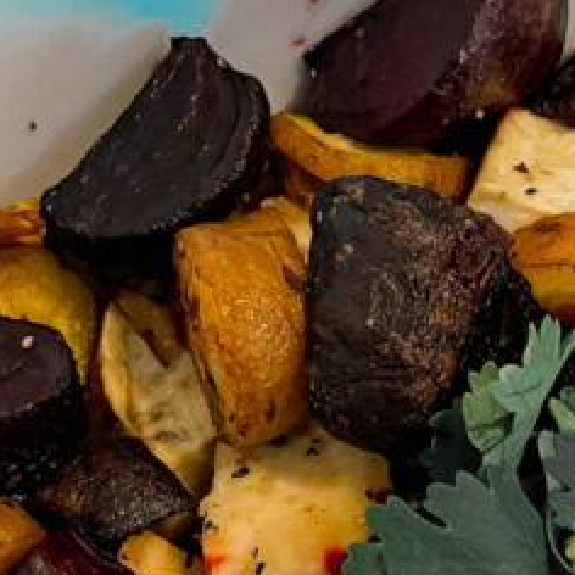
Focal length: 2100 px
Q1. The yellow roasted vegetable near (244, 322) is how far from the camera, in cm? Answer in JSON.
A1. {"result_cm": 24.6}

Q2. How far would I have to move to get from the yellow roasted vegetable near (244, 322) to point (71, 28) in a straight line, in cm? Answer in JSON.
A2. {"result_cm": 4.4}

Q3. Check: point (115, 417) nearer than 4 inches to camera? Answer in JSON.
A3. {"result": false}

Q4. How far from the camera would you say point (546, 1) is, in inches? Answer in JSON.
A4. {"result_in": 10.2}

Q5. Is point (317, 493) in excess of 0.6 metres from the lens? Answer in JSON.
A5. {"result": false}

